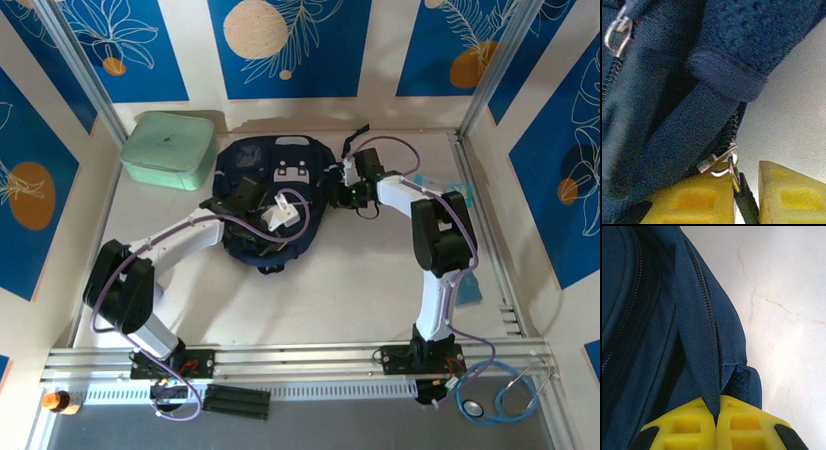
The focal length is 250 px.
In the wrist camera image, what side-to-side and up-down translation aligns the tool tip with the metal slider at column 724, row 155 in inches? I'd say 0.3 inches to the left and 0.7 inches up.
